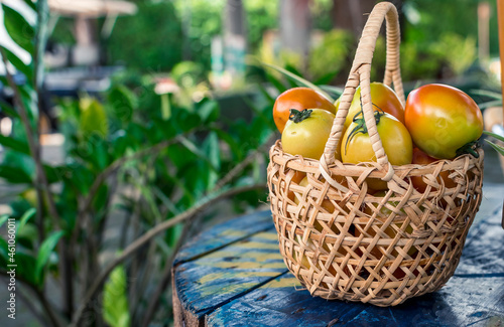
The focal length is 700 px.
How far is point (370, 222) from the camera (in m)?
0.592
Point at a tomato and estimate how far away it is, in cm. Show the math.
Pixel: (443, 120)
Endpoints: (407, 99), (476, 140)
Size in pixels = sqrt((476 - 407)^2 + (140 - 99)^2) = 80 px
True size ≈ 6.8 cm
Depth = focal length * true size / size in pixels = 700 * 6.8 / 80 = 59.5 cm
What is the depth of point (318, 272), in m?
0.633
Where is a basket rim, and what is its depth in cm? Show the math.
Pixel: (366, 166)
Endpoints: (269, 158), (479, 162)
Size in pixels = sqrt((479 - 269)^2 + (162 - 158)^2) = 210 px
True size ≈ 18.0 cm
Depth = focal length * true size / size in pixels = 700 * 18.0 / 210 = 60.0 cm
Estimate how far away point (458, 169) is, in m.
0.598
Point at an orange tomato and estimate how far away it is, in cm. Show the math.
Pixel: (298, 104)
Endpoints: (273, 111), (327, 99)
Size in pixels = sqrt((327 - 273)^2 + (111 - 99)^2) = 55 px
True size ≈ 5.2 cm
Depth = focal length * true size / size in pixels = 700 * 5.2 / 55 = 66.2 cm
